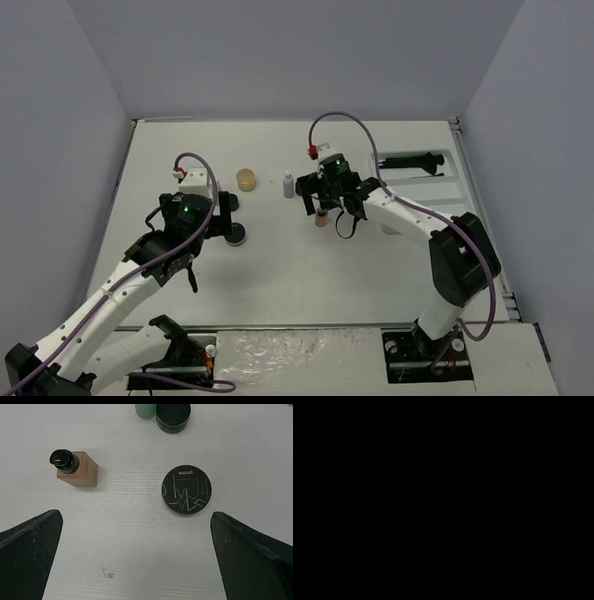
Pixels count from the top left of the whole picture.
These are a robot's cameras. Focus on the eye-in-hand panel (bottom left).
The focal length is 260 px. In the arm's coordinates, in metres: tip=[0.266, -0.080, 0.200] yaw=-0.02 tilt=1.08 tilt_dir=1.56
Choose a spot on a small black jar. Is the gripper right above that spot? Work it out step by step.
Small black jar: pixel (173, 413)
Going straight down, the gripper lands at: (144, 528)
Offset right in the image ~ 0.038 m
Offset up in the image ~ 0.144 m
Image right, in the arm's axes = (cos(yaw), sin(yaw)) = (cos(-0.02), sin(-0.02)) = (1.000, -0.020)
Image up, in the arm's axes = (-sin(yaw), cos(yaw)) = (0.020, 1.000)
Move = offset right * image right + offset up * image up = 0.038 * (1.000, -0.020) + 0.144 * (0.020, 1.000) = (0.041, 0.143) m
Goal = tip + move = (0.266, -0.080) + (0.041, 0.143) = (0.307, 0.063) m
Length of the move = sqrt(0.041**2 + 0.143**2) = 0.149 m
Lined up (within 0.02 m)? 0.149 >= 0.02, so no
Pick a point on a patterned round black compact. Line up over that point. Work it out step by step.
Patterned round black compact: pixel (186, 490)
Going straight down, the gripper lands at: (144, 528)
Offset right in the image ~ 0.052 m
Offset up in the image ~ 0.045 m
Image right, in the arm's axes = (cos(yaw), sin(yaw)) = (cos(-0.02), sin(-0.02)) = (1.000, -0.020)
Image up, in the arm's axes = (-sin(yaw), cos(yaw)) = (0.020, 1.000)
Move = offset right * image right + offset up * image up = 0.052 * (1.000, -0.020) + 0.045 * (0.020, 1.000) = (0.053, 0.044) m
Goal = tip + move = (0.266, -0.080) + (0.053, 0.044) = (0.319, -0.036) m
Length of the move = sqrt(0.053**2 + 0.044**2) = 0.069 m
Lined up before moving (within 0.02 m)? 0.069 >= 0.02, so no
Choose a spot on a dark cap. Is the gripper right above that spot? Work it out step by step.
Dark cap: pixel (62, 459)
Going straight down, the gripper lands at: (144, 528)
Offset right in the image ~ -0.080 m
Offset up in the image ~ 0.064 m
Image right, in the arm's axes = (cos(yaw), sin(yaw)) = (cos(-0.02), sin(-0.02)) = (1.000, -0.020)
Image up, in the arm's axes = (-sin(yaw), cos(yaw)) = (0.020, 1.000)
Move = offset right * image right + offset up * image up = -0.080 * (1.000, -0.020) + 0.064 * (0.020, 1.000) = (-0.079, 0.066) m
Goal = tip + move = (0.266, -0.080) + (-0.079, 0.066) = (0.187, -0.014) m
Length of the move = sqrt((-0.079)**2 + 0.066**2) = 0.103 m
Lined up (within 0.02 m)? 0.103 >= 0.02, so no
